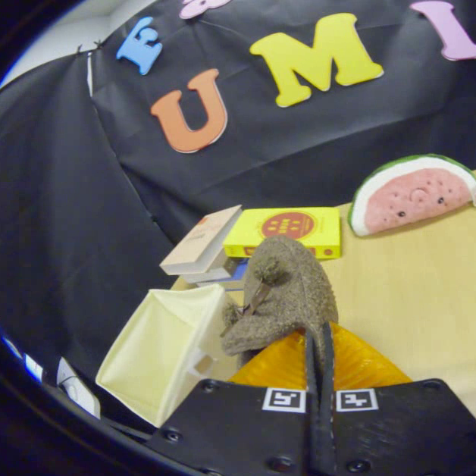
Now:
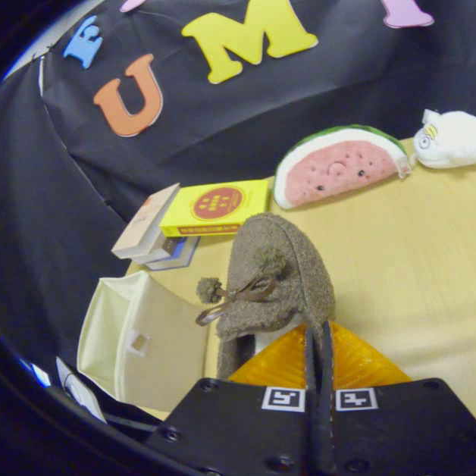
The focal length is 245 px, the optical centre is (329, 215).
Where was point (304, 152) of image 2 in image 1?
[385, 178]
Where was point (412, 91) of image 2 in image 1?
[470, 122]
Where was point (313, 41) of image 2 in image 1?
[379, 71]
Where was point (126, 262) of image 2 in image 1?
[172, 279]
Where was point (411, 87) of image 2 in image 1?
[469, 118]
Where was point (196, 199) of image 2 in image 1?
[264, 221]
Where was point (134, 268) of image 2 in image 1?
[182, 285]
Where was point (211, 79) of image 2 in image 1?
[279, 102]
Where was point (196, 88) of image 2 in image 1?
[263, 109]
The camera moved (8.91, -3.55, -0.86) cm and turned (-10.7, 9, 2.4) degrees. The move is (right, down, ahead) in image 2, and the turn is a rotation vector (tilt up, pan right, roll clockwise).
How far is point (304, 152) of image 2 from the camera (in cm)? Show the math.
In image 1: (385, 178)
Lens distortion: too large to triangulate
Depth by eye ≈ 49.7 cm
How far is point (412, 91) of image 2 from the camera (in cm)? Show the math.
In image 1: (470, 122)
Lens distortion: too large to triangulate
Depth by eye ≈ 66.3 cm
